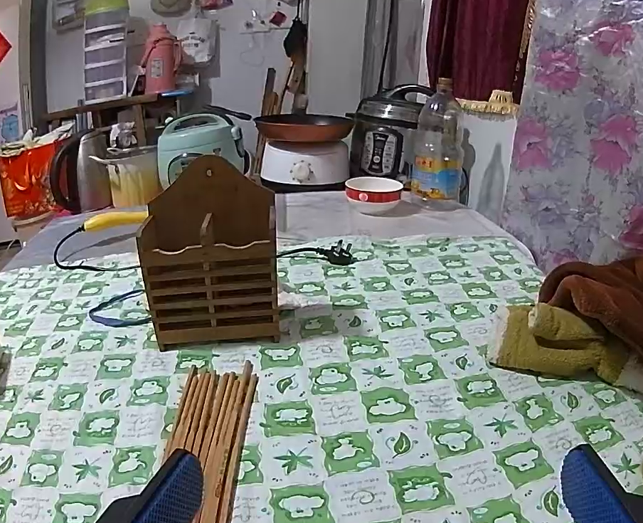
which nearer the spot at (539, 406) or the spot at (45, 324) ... spot at (539, 406)
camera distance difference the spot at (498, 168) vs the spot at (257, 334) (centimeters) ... 50.3
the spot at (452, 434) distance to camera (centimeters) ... 34.6
